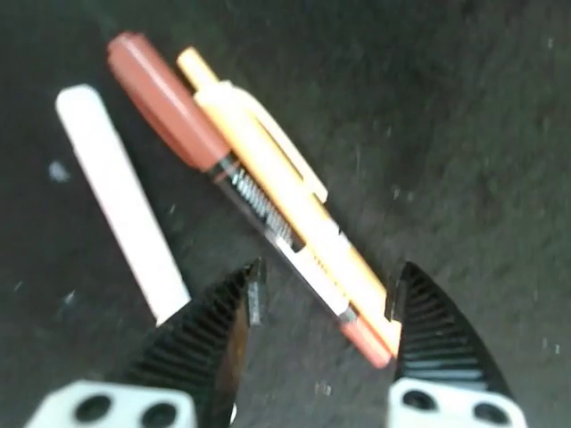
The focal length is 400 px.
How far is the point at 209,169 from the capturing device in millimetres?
130

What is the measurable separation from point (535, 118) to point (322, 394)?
0.15 metres

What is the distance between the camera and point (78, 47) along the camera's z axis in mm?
133

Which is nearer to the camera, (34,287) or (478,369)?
(478,369)

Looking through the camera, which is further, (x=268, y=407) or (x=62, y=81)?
(x=268, y=407)

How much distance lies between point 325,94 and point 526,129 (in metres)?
0.07

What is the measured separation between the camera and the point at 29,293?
0.548 feet

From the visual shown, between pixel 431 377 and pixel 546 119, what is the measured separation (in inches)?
4.42

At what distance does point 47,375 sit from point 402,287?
6.52 inches

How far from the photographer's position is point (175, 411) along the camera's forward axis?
0.239 ft

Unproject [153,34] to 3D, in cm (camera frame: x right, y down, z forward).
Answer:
(-4.2, -5.7, 13.3)

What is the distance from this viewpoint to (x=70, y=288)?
166mm

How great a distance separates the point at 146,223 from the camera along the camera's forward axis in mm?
147

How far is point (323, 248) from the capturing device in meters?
0.14

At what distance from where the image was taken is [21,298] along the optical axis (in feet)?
0.55

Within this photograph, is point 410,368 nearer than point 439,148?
Yes

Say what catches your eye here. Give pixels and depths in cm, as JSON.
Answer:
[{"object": "orange pen", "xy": [285, 191], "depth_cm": 13.6}, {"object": "brown marker", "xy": [170, 102], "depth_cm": 12.2}, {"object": "white stick", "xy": [120, 191], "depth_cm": 14.0}]

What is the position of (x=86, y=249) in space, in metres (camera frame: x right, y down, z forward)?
(-0.077, 0.016, 0.159)
